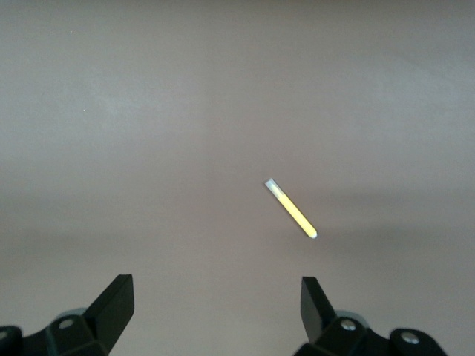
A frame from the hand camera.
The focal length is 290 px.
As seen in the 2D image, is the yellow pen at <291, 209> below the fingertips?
No.
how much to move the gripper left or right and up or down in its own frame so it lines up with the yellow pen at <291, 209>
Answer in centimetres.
Move 11 cm to the right and 3 cm down.
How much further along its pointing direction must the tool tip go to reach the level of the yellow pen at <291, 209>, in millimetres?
342 mm from the fingertips.
